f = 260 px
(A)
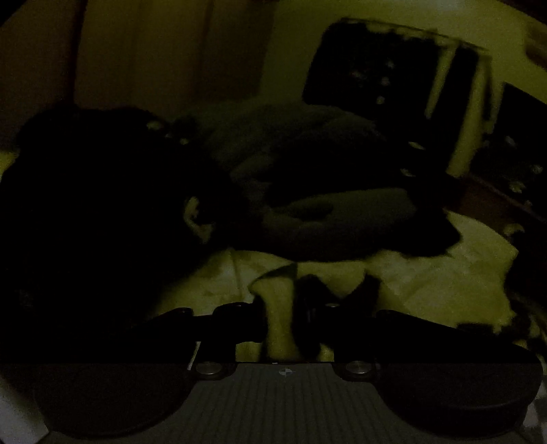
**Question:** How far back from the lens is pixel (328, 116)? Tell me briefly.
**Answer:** Approximately 40 centimeters.

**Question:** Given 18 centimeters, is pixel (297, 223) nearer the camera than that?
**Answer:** no

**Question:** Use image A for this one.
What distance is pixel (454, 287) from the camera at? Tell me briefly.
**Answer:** Roughly 32 centimeters.

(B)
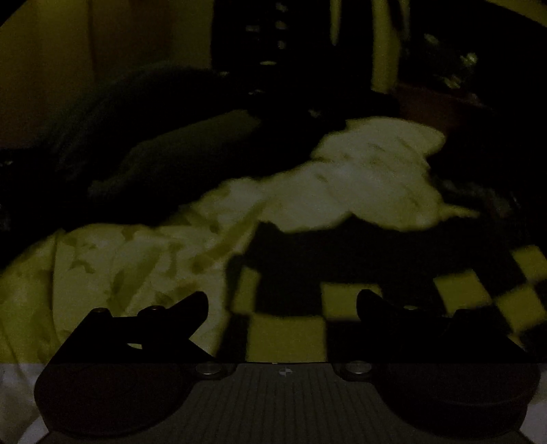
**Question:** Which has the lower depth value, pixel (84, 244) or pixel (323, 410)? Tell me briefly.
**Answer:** Pixel (323, 410).

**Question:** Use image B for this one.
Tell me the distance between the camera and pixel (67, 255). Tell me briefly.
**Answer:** About 23 centimeters from the camera.

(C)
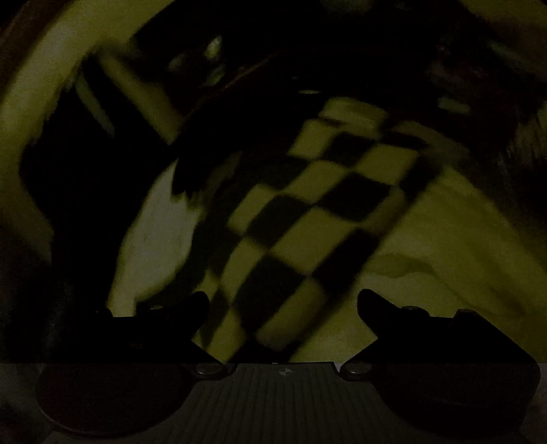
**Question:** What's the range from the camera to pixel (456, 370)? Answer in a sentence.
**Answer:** It's roughly 5 centimeters from the lens.

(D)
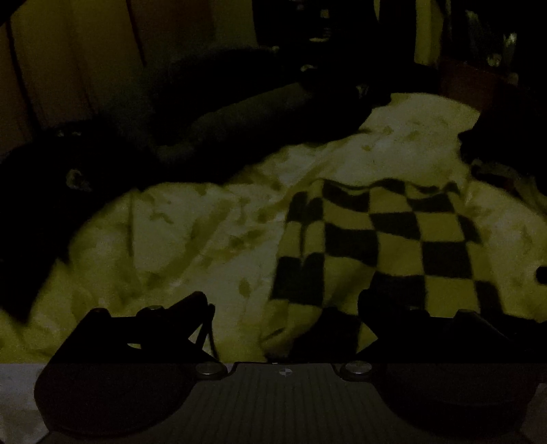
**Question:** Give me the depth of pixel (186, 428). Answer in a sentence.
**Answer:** I'd say 4 centimeters.

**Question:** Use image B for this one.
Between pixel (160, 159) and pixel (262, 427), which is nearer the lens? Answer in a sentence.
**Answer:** Pretty sure it's pixel (262, 427).

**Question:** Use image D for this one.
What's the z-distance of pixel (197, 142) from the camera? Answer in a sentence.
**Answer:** Pixel (197, 142) sits about 37 centimeters away.

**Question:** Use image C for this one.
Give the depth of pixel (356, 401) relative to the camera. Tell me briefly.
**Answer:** Close to 5 centimeters.

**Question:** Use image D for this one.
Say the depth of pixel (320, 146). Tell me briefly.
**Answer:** About 41 centimeters from the camera.

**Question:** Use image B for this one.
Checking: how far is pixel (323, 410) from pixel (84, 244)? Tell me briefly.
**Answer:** Just about 32 centimeters.

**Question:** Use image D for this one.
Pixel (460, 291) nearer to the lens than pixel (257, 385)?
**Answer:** no

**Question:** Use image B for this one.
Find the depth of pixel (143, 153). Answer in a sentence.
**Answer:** I'd estimate 30 centimeters.

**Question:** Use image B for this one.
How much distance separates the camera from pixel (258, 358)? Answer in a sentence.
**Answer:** The depth is 16 centimeters.

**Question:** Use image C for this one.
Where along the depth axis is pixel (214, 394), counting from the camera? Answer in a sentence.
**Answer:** That's 5 centimeters.

